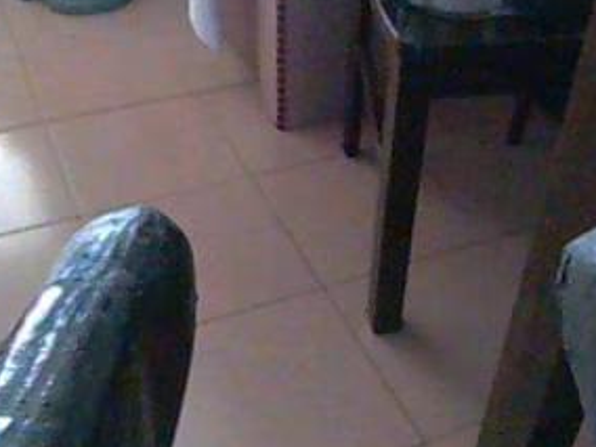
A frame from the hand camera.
- Roughly how far is pixel column 374, row 395 from pixel column 406, row 51 in the actual scene? Give it in inches. Digits only.
= 15.1
- What's the range from the camera to pixel column 108, row 189? Give it in inches. Digits only.
= 46.3
- Who is nearer to the camera, pixel column 374, row 395 or pixel column 332, row 78?
= pixel column 374, row 395
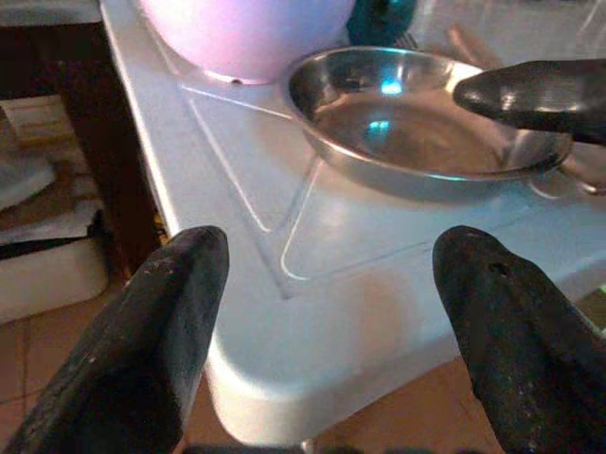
- Roughly how far is pixel column 505, row 83 from pixel column 168, row 334 in the actual scene? Give it in inches. Digits only.
= 6.8
- What's the range from the camera to pixel column 396, row 300? Give it in inches. Digits only.
= 5.6
- Who is nearer to the camera, pixel column 127, row 89 or pixel column 168, row 334?
= pixel column 168, row 334
